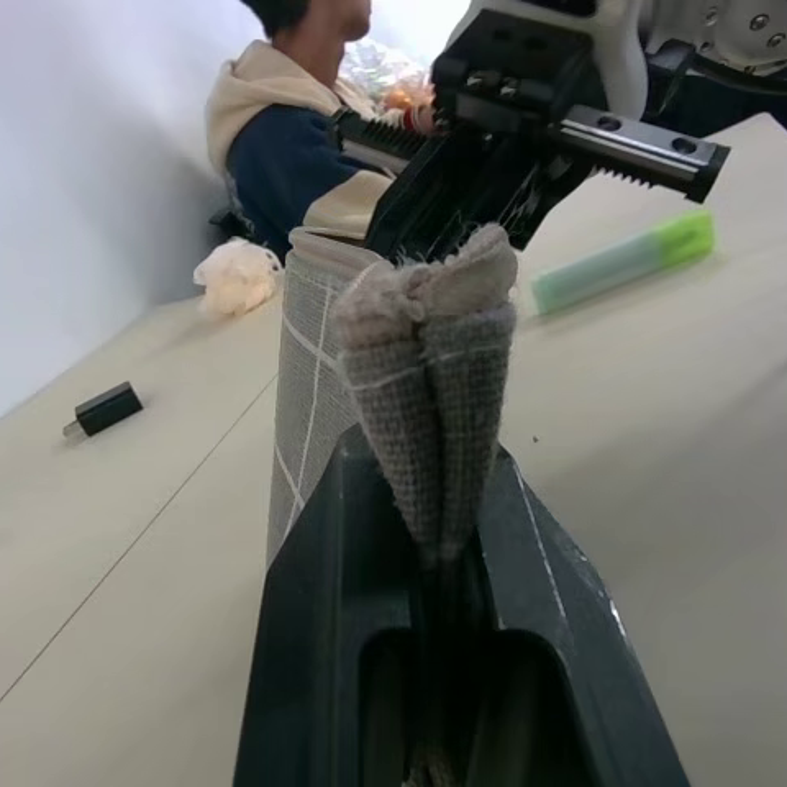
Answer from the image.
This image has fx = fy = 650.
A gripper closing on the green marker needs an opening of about 0.025 meters.
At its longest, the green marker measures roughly 0.111 meters.
